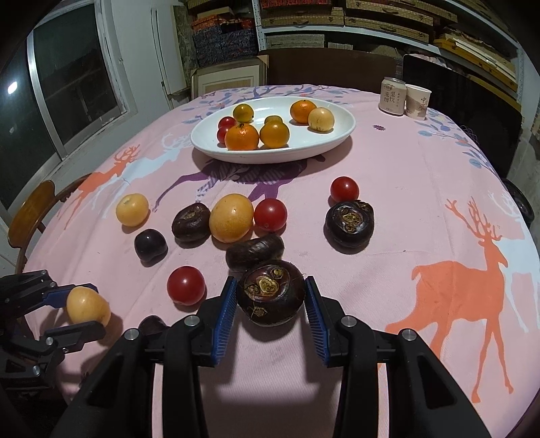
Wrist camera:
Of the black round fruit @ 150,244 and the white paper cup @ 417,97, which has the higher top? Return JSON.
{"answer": "white paper cup"}
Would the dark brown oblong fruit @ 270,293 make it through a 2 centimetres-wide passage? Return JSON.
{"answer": false}
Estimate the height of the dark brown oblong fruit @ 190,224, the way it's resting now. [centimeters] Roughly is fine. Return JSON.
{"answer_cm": 2}
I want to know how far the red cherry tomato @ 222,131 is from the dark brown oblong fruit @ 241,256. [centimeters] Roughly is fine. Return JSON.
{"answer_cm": 22}
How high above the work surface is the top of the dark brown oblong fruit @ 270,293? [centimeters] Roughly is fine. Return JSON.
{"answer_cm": 4}
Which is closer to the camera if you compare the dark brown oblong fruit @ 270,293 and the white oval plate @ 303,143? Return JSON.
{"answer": "dark brown oblong fruit"}
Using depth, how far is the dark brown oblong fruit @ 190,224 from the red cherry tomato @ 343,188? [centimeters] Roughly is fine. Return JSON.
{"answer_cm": 14}
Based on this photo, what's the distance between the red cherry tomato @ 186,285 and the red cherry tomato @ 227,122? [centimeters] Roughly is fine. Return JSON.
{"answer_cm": 28}
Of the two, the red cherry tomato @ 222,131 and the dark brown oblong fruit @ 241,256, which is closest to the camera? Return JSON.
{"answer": "dark brown oblong fruit"}
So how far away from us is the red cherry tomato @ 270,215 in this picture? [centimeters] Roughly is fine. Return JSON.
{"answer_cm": 17}
